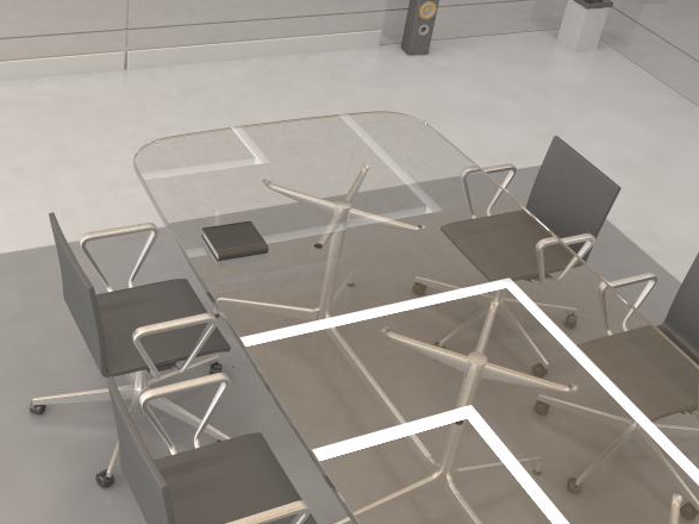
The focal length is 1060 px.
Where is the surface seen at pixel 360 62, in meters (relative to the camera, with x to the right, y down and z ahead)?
(0.07, -1.25, 6.64)

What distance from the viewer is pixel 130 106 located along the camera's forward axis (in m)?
5.75

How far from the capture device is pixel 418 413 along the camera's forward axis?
10.0ft

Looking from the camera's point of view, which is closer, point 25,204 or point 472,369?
point 472,369

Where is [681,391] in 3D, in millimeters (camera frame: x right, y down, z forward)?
(1041, 405, 3323)

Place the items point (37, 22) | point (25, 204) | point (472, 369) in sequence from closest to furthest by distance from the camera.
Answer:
point (472, 369)
point (25, 204)
point (37, 22)

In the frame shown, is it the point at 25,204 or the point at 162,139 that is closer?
the point at 162,139

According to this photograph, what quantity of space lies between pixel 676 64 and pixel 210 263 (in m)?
4.53

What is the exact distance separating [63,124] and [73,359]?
72.5 inches

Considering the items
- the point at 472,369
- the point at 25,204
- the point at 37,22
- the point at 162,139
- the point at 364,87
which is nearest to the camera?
the point at 472,369

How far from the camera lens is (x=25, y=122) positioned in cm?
545

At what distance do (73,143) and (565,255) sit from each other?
8.91 feet

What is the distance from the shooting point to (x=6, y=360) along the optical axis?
4006 millimetres

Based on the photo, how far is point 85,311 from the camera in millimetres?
3351

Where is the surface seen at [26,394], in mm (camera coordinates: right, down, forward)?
(-1190, 489, 3878)

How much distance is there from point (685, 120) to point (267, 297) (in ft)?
13.6

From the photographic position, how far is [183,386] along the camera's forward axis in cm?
311

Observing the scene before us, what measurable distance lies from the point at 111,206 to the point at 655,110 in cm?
360

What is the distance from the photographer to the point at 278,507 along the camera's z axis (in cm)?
279

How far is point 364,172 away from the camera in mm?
4122

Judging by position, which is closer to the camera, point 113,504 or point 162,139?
point 113,504

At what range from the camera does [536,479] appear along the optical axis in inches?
115

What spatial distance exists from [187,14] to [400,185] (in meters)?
2.56
